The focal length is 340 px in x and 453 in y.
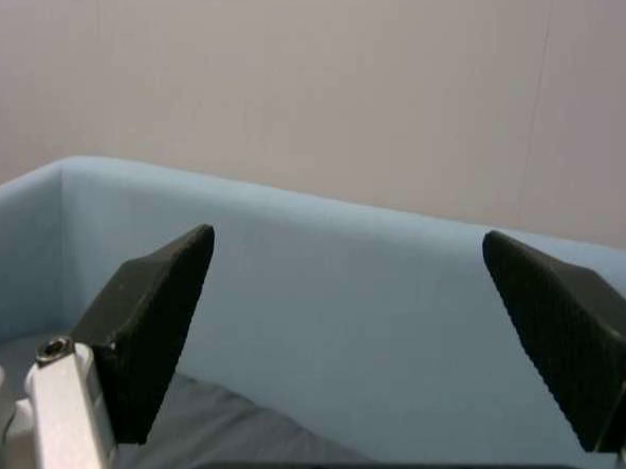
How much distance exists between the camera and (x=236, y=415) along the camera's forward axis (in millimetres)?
709

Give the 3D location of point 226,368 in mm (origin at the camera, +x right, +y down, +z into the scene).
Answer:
(-205, 240, 821)

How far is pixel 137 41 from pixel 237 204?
1.656 feet

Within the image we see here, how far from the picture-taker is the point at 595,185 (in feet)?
2.109

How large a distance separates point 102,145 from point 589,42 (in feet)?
4.046

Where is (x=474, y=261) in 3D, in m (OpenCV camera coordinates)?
(0.290, 0.037, 0.609)

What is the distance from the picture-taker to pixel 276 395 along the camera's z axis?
0.779 metres

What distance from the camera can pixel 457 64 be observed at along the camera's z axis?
2.280 ft

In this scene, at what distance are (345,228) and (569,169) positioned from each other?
443 millimetres

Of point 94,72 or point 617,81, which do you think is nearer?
point 617,81

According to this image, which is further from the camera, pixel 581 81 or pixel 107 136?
pixel 107 136

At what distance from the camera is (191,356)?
0.857 metres

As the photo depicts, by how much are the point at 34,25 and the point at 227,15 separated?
0.701 m

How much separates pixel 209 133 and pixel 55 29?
58.9cm

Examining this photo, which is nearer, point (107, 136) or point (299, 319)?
point (299, 319)

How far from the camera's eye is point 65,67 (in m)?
1.069

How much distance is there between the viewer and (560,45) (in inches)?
24.80

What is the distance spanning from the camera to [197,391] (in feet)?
2.501

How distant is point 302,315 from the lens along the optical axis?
0.735 meters

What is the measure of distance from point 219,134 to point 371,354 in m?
0.570

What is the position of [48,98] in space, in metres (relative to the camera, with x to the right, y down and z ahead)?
(-0.847, -0.326, 1.115)
